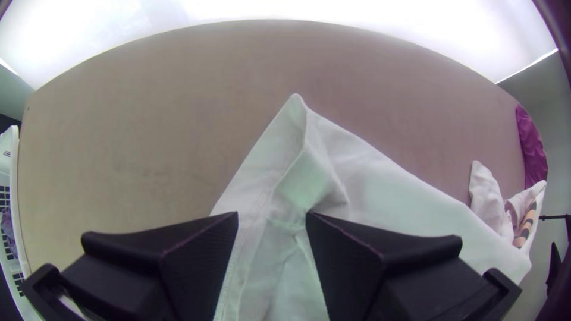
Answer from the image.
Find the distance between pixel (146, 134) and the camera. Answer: 14.4cm
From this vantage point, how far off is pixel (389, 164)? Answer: 15.3cm
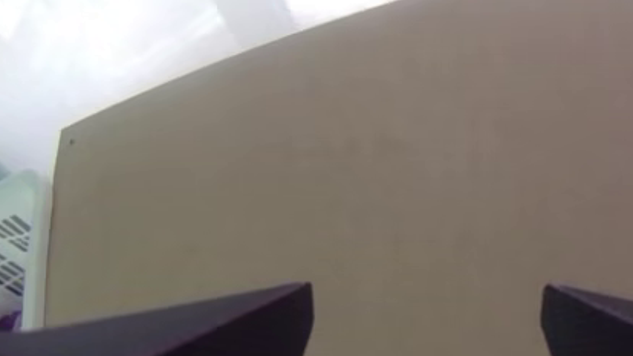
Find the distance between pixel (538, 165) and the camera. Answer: 34.1cm
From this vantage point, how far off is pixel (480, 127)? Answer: 37.1cm
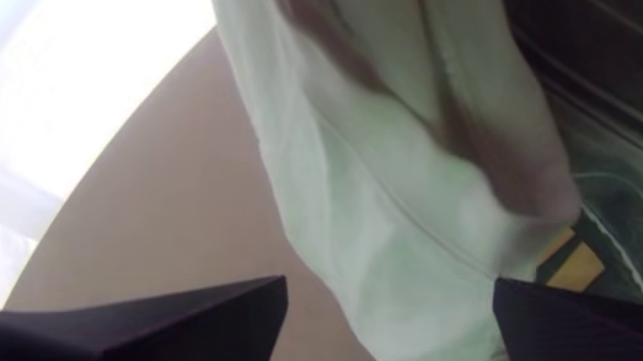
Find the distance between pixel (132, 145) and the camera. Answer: 45.2cm
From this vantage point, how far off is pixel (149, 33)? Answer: 65.1cm
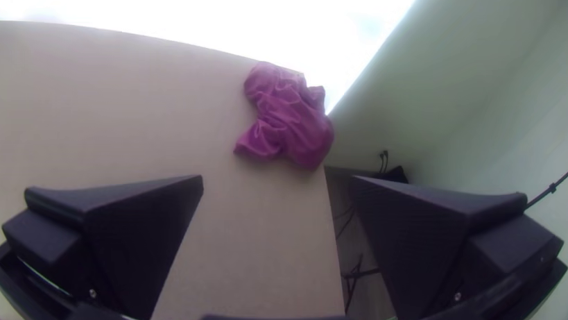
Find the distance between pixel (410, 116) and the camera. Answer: 115.2cm
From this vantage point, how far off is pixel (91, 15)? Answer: 53.4cm
